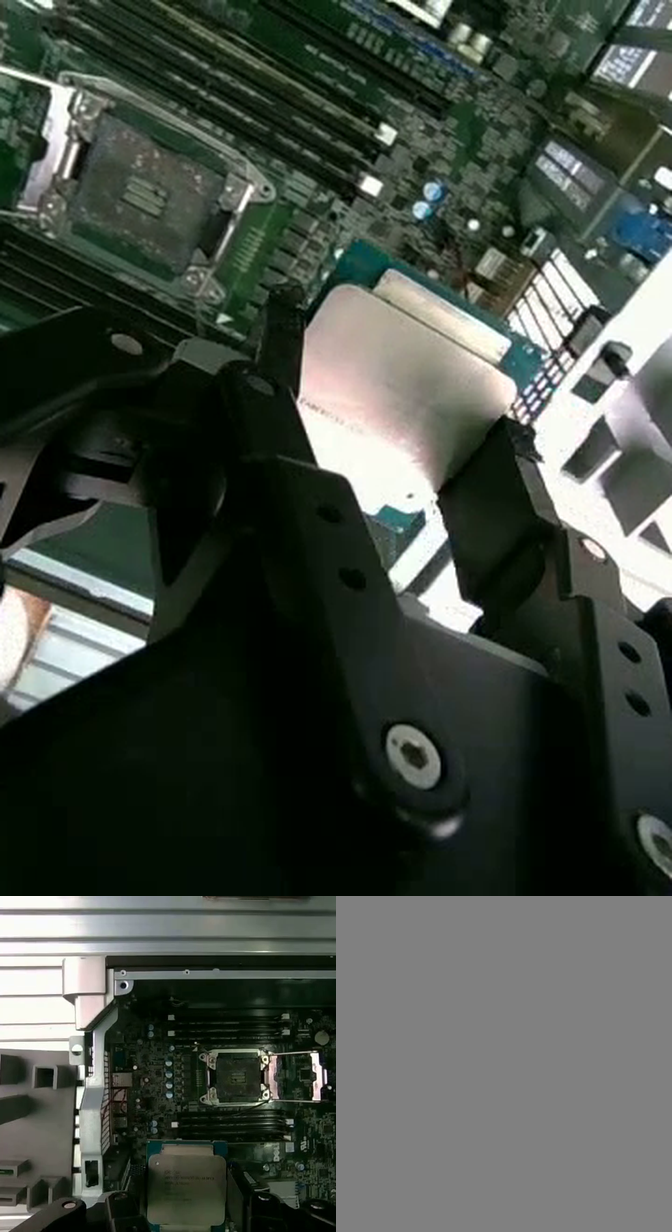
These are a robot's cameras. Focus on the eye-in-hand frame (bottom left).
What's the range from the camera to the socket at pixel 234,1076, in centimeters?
36.5cm
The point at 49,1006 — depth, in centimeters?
38.3cm
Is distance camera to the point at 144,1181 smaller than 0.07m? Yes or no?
no
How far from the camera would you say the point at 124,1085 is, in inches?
13.1in
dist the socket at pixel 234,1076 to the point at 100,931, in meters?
0.273m
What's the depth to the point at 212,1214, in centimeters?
14.9cm
